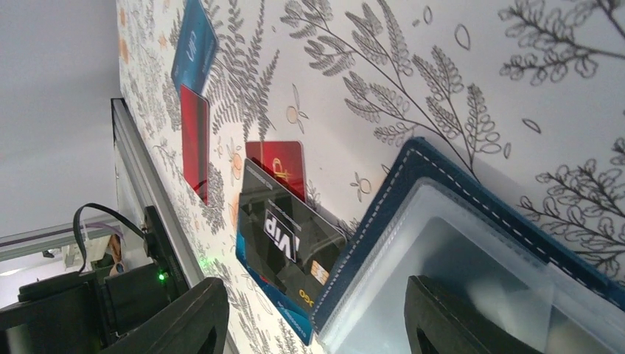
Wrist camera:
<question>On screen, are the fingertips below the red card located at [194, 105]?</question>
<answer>Yes.</answer>
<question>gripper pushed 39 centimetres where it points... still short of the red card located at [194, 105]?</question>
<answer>no</answer>
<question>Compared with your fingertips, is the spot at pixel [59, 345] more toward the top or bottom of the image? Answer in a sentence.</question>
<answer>The spot at pixel [59, 345] is nearer the bottom of the image than the fingertips.</answer>
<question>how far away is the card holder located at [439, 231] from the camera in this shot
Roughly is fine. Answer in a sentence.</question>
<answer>The card holder located at [439, 231] is at a depth of 10 centimetres.</answer>
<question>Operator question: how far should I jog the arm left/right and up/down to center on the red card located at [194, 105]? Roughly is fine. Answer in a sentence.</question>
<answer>You point straight at the red card located at [194, 105] after moving 10 centimetres to the left and 2 centimetres up.</answer>
